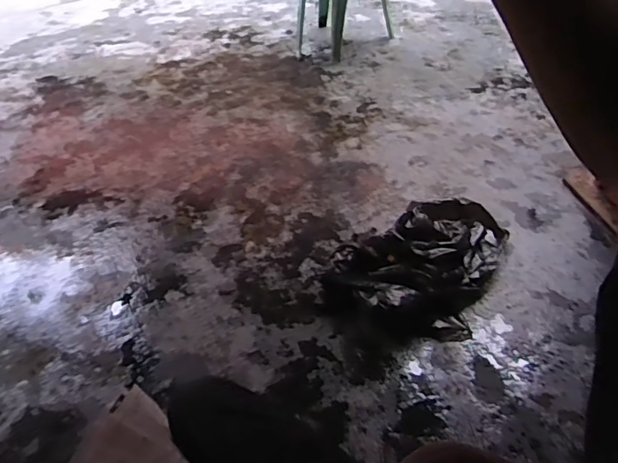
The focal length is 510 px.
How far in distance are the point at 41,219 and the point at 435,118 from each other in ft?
5.160

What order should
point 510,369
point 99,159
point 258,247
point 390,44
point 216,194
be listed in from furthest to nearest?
point 390,44 → point 99,159 → point 216,194 → point 258,247 → point 510,369

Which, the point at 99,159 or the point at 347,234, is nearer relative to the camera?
the point at 347,234

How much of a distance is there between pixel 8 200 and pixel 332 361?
1.413m

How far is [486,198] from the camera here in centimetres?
176.6

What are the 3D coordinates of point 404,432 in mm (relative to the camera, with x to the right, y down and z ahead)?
(227, 475, 1204)

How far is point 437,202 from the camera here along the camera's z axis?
5.286 feet

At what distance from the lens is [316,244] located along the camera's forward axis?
1.677m

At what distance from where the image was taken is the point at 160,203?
187.1 cm

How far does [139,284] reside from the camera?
1.609 m

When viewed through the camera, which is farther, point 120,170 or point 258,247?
point 120,170

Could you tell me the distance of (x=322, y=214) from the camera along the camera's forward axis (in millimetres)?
1774

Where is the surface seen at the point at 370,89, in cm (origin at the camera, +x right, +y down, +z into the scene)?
(29.3, -67.7, 241.2)

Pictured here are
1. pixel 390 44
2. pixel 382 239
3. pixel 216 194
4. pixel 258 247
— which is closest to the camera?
pixel 382 239

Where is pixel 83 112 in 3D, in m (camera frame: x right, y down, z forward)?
(-1.036, -0.548, 2.377)

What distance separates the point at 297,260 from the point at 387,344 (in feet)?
1.364

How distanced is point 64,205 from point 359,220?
1.086 meters

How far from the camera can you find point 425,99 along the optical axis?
7.271 feet

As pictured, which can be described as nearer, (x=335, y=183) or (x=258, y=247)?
(x=258, y=247)

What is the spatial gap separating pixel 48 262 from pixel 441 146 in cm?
146.2

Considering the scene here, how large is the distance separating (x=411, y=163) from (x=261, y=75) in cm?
103.6

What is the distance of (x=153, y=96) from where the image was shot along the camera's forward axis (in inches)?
96.41

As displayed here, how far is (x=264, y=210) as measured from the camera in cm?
182.0
